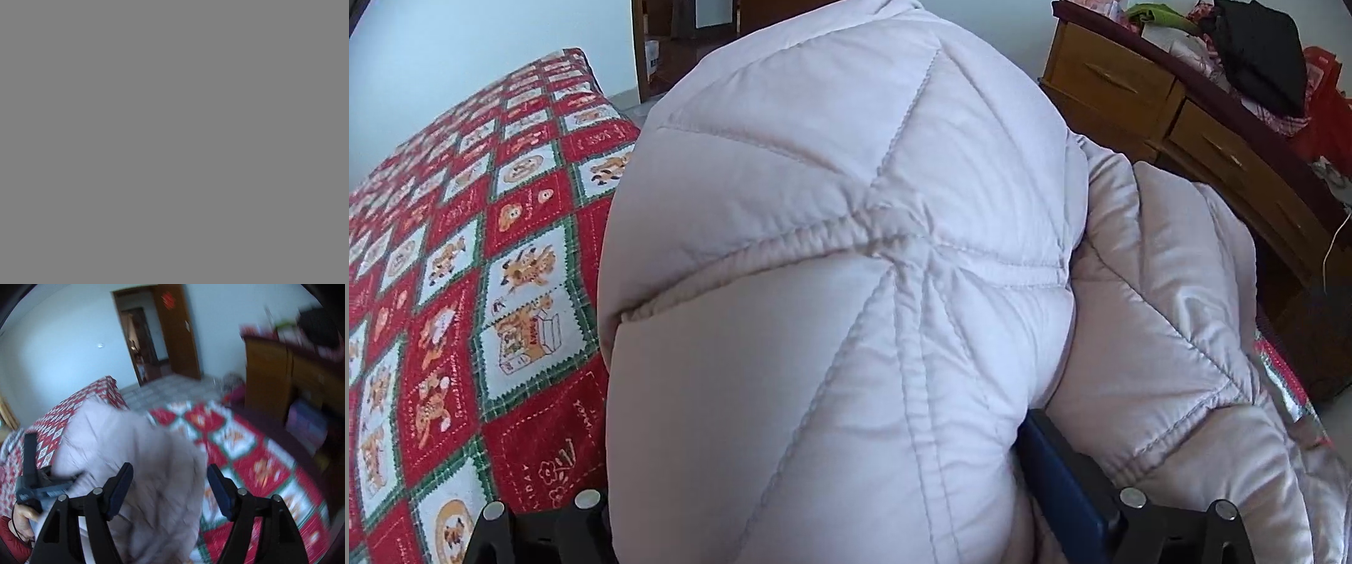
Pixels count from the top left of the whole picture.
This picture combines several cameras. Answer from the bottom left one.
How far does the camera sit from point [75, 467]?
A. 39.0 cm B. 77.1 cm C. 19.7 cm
C.
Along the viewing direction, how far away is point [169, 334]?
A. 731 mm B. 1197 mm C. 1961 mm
C.
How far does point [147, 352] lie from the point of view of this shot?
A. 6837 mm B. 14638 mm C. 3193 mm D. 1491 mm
C.
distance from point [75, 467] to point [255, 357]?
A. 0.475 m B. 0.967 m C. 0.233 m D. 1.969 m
B.
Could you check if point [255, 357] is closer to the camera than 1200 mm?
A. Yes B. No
A.
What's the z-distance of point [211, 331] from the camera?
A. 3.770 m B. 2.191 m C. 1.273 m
C.
